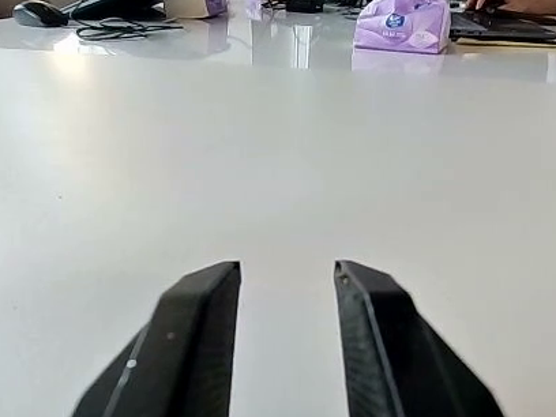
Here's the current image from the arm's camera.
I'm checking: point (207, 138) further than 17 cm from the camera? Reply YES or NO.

YES

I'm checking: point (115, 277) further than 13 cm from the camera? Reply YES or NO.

YES

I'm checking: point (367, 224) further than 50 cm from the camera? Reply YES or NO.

NO

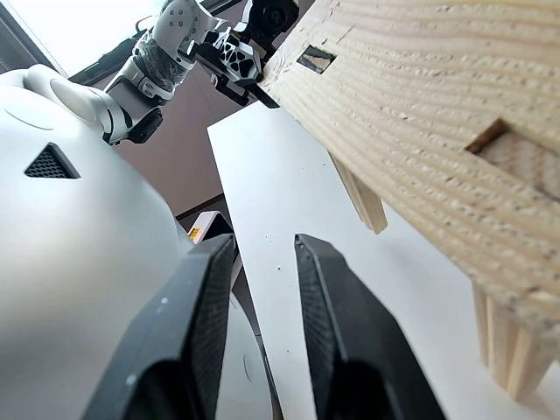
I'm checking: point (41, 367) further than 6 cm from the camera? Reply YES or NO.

YES

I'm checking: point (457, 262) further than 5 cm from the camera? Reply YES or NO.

YES

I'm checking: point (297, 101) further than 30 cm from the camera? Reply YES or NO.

NO

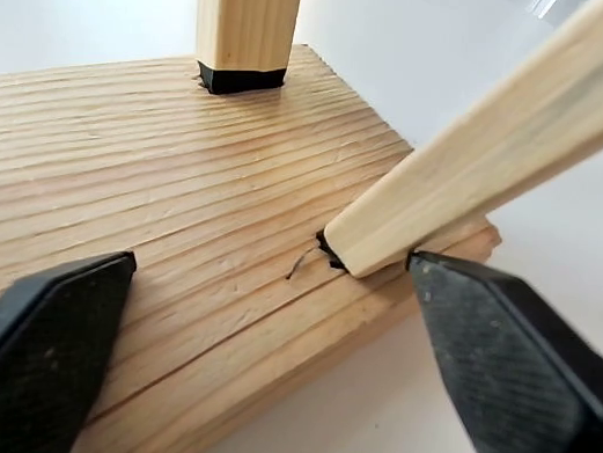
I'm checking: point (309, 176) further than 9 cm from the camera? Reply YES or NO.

YES

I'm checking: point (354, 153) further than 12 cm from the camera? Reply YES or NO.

YES

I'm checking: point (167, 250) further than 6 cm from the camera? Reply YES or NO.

YES

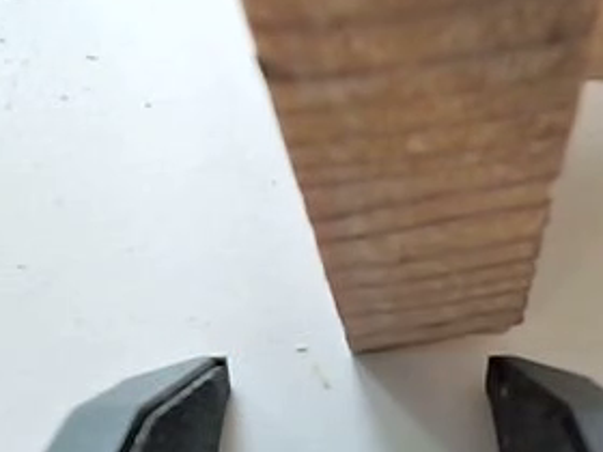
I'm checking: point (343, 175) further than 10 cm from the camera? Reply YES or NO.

NO

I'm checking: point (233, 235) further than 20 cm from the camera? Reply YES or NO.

NO

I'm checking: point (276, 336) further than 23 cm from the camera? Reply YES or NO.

NO

